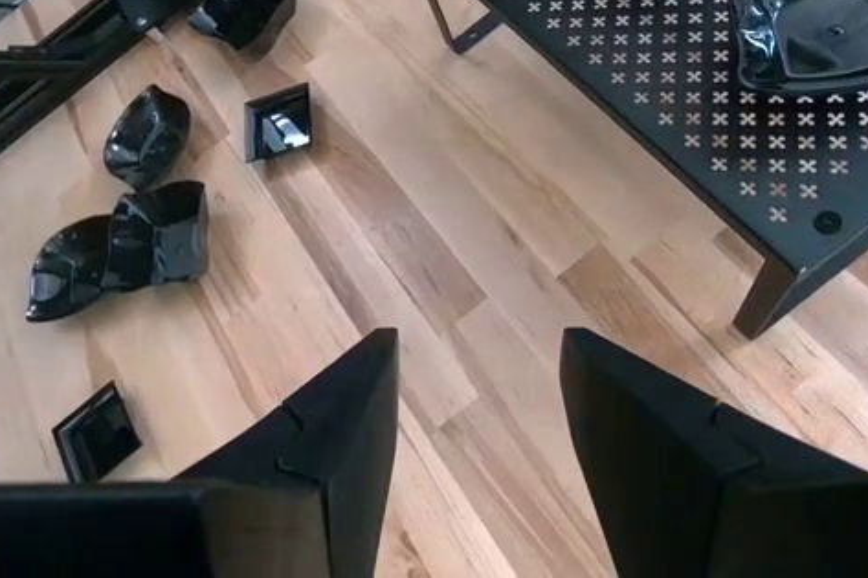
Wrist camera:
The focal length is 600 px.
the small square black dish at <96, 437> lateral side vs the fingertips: Left
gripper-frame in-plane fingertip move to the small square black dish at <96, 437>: 0.267 m to the left, 0.238 m down
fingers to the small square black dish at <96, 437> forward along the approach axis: 0.273 m
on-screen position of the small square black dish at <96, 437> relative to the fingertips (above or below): Below
